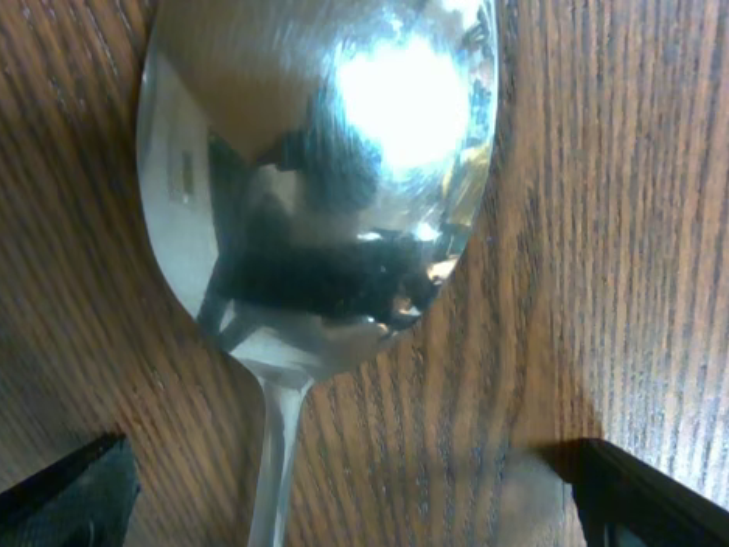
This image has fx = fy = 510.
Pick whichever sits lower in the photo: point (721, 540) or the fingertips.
point (721, 540)
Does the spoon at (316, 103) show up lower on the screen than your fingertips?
no
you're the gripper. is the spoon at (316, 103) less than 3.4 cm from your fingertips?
no
